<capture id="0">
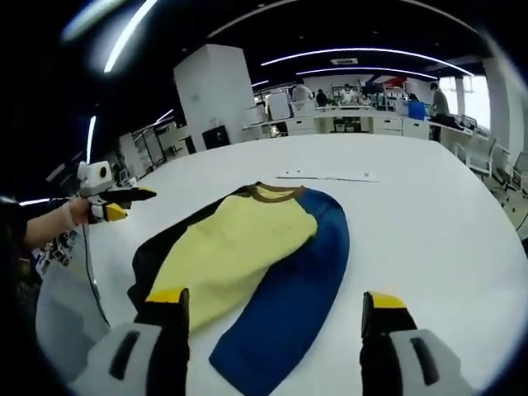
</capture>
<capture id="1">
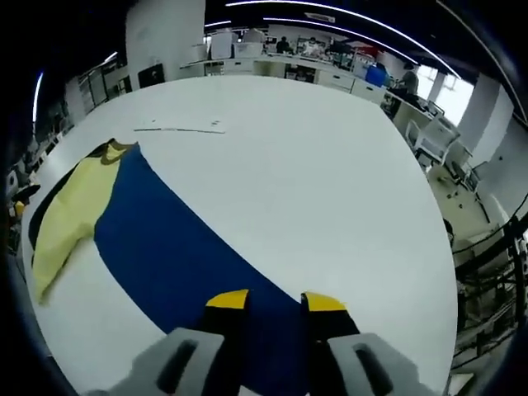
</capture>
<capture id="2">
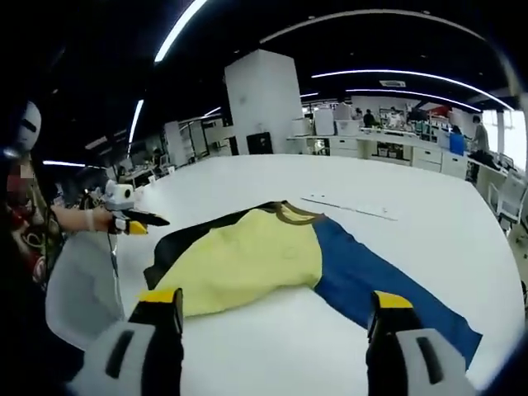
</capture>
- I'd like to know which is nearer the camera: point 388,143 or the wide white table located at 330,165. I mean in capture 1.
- the wide white table located at 330,165
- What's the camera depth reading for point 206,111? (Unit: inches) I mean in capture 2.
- 204.7 inches
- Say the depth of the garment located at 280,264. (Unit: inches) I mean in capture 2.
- 11.3 inches
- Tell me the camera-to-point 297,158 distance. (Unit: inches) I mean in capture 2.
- 42.6 inches
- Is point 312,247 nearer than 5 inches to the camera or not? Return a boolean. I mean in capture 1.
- false
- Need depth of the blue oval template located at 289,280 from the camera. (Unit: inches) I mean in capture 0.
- 8.1 inches
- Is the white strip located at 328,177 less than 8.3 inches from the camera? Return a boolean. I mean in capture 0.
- false
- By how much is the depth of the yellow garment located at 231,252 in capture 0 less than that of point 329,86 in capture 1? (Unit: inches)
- 49.3 inches
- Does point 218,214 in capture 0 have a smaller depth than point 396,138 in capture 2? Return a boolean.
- true
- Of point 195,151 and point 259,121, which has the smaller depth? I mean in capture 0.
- point 259,121
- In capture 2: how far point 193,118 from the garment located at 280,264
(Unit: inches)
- 260.4 inches
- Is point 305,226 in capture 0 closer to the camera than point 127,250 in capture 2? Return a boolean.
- true
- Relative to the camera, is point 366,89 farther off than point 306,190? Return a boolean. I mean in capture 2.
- true
